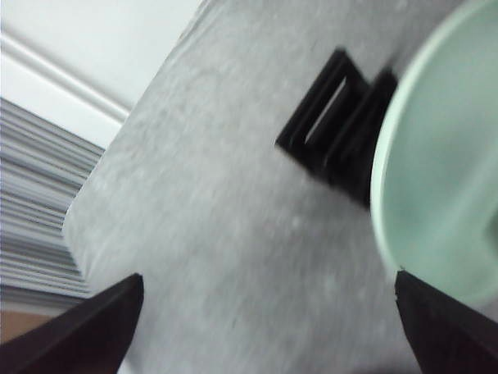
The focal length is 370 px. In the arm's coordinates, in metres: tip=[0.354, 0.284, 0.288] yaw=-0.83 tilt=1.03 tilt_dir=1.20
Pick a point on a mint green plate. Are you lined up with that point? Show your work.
Mint green plate: at (448, 175)
Spot straight below the gripper: (450, 355)
Gap right in the picture ≈ 0.044 m
Gap up in the picture ≈ 0.099 m
Picture right, in the arm's axes = (cos(yaw), sin(yaw)) = (cos(-0.83), sin(-0.83)) = (0.675, -0.738)
Picture up, in the arm's axes = (-sin(yaw), cos(yaw)) = (0.738, 0.675)
Move = gap right * picture right + gap up * picture up = 0.044 * (0.675, -0.738) + 0.099 * (0.738, 0.675) = (0.103, 0.034) m
Goal = tip + move = (0.354, 0.284) + (0.103, 0.034) = (0.457, 0.318) m
Distance to move = sqrt(0.103^2 + 0.034^2) = 0.108 m
Lined up (within 0.02 m)? 0.108 >= 0.02, so no
